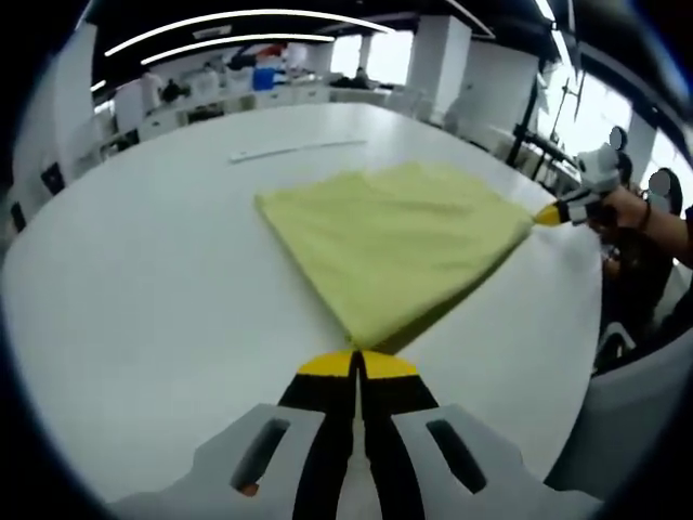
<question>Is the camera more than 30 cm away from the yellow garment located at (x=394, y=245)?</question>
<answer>No</answer>
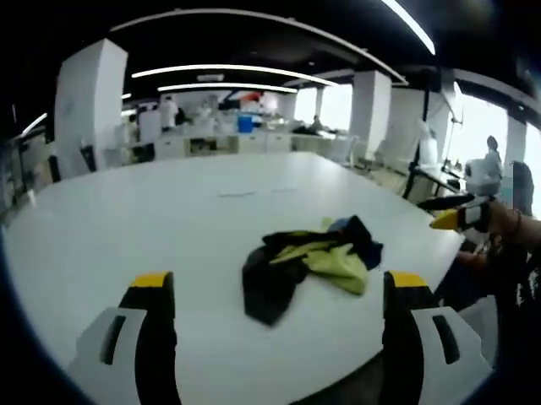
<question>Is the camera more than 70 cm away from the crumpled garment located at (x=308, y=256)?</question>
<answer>No</answer>
